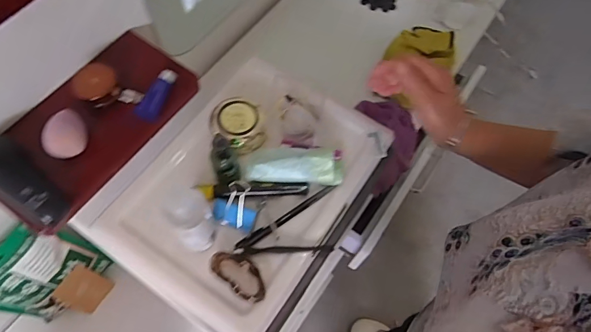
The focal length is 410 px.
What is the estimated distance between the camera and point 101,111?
0.48m

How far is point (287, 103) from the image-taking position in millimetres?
536

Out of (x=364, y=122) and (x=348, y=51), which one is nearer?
(x=364, y=122)

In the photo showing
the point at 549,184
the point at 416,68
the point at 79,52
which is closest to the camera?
the point at 549,184

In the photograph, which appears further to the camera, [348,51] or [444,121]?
[348,51]

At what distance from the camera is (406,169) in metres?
0.73

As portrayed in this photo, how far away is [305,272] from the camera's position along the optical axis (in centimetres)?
46.7

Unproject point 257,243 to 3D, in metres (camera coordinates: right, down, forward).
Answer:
(-0.043, 0.088, 0.467)

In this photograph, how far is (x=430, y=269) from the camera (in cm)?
131.5

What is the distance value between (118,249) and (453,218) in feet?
4.22

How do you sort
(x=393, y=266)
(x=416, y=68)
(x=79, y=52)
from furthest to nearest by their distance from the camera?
(x=393, y=266), (x=79, y=52), (x=416, y=68)

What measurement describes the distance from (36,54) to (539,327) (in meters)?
0.69

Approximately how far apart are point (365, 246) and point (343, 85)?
0.45 meters

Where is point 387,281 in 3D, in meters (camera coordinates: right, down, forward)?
(0.290, 0.363, 1.297)

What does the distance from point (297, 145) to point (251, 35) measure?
0.47 metres

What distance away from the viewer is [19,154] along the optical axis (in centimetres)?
44.9

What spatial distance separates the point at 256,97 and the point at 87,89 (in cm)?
20.0

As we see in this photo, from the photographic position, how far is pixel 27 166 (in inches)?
17.71

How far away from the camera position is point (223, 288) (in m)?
0.45

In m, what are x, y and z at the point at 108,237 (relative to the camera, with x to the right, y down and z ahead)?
(-0.212, 0.081, 0.467)

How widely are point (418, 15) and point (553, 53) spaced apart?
4.173 feet

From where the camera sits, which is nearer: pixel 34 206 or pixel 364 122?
pixel 34 206

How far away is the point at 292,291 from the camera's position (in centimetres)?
46.0
